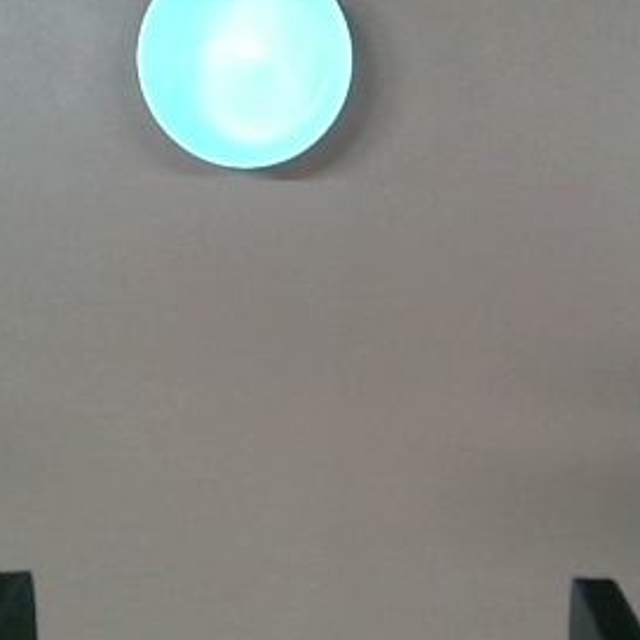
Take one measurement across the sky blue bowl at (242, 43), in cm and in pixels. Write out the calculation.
Real size ≈ 12.2 cm
Edges: (137, 58), (350, 58)
Size in the image = 350 - 137 = 213 px
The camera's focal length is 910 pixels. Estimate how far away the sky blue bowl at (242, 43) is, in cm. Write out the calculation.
Distance from the camera = focal length × real size / size in the image = 910 × 12.2 / 213 = 52.1 cm
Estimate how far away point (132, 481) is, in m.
0.58
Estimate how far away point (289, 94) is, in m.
0.54
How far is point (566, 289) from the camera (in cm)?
55.6
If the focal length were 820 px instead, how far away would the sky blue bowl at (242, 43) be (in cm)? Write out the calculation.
Distance from the camera = focal length × real size / size in the image = 820 × 12.2 / 213 = 47.0 cm
